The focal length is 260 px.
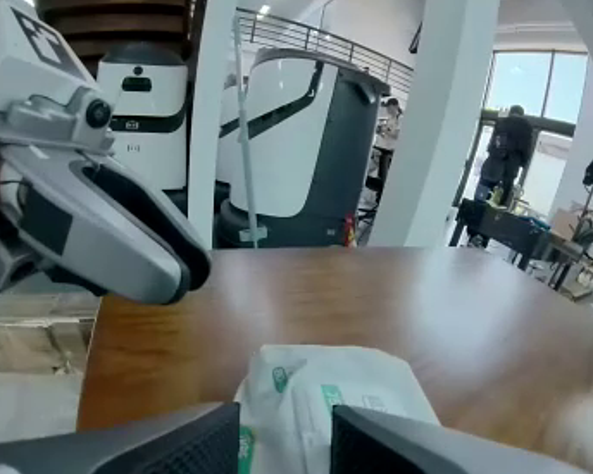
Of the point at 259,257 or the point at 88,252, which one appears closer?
the point at 88,252

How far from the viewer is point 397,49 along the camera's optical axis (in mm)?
6193

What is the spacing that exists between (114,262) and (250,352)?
0.509 feet

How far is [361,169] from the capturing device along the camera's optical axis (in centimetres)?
135.7

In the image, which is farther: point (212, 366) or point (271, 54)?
point (271, 54)

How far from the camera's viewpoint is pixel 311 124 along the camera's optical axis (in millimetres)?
1213

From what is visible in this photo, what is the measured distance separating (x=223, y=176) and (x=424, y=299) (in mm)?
1804

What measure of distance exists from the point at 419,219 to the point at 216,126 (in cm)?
85.4

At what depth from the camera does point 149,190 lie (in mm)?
142

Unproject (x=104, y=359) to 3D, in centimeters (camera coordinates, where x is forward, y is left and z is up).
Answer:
(16.6, 15.7, -9.5)

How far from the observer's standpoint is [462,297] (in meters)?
0.392

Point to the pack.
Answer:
(340,395)

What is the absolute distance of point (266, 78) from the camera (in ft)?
3.802

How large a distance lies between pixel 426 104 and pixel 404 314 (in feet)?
3.254

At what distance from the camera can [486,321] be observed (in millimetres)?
330

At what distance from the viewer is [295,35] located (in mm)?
5686

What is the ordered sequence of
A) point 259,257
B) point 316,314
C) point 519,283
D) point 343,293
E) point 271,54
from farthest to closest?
point 271,54 → point 519,283 → point 259,257 → point 343,293 → point 316,314

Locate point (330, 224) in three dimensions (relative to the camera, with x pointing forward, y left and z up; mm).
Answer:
(1392, -179, 66)
